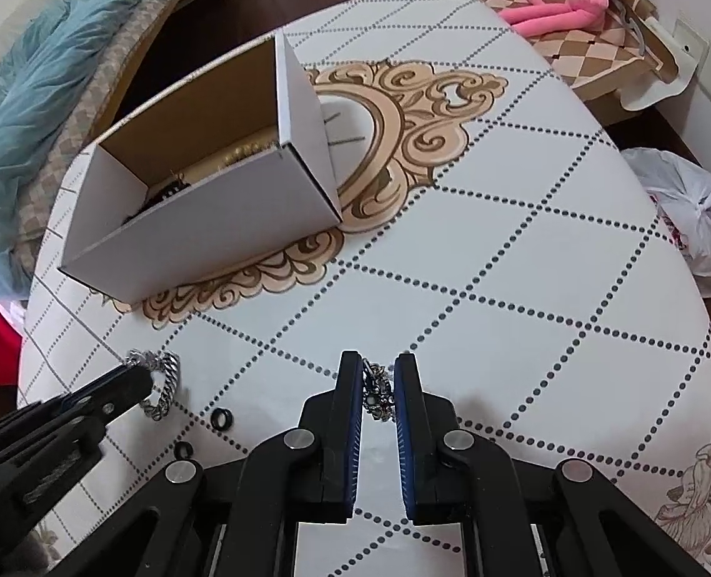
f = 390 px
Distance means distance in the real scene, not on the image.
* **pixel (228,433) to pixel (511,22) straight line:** 29.3 inches
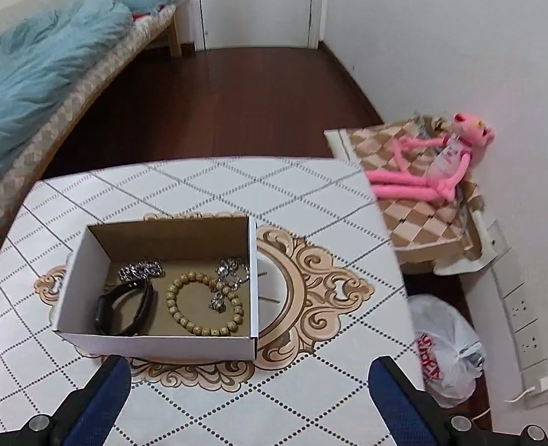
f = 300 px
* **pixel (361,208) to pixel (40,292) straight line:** 16.9 inches
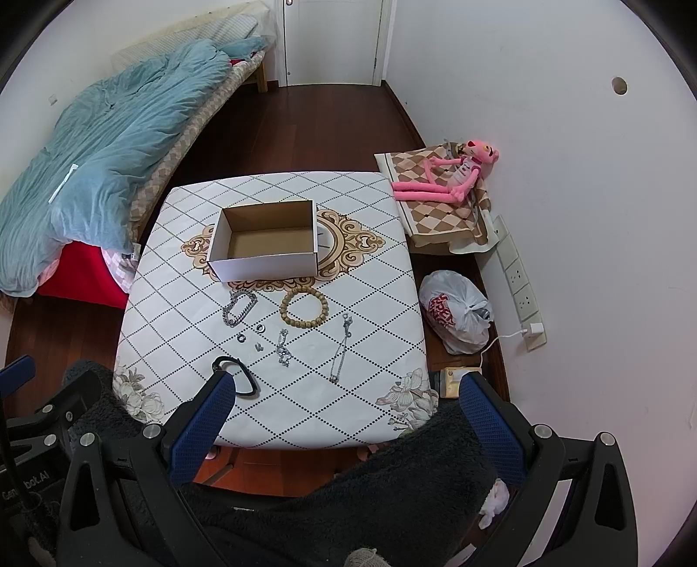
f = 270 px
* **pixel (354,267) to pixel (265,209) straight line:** 7.6 inches
